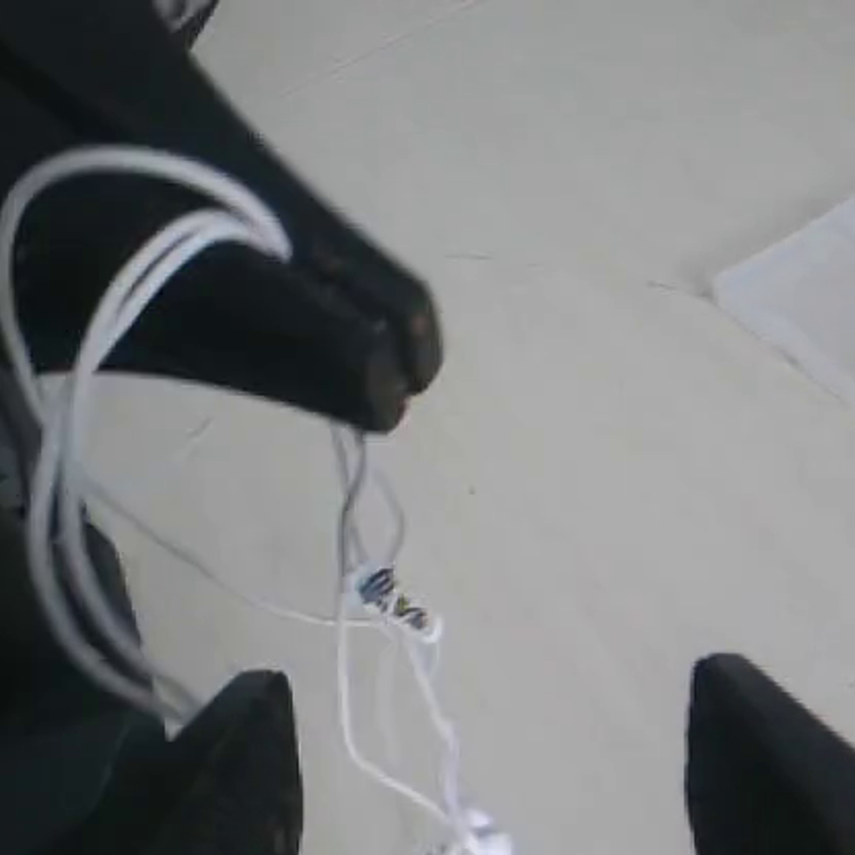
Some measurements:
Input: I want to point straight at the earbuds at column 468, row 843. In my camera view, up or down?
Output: down
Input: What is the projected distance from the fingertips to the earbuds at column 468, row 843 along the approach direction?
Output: 231mm
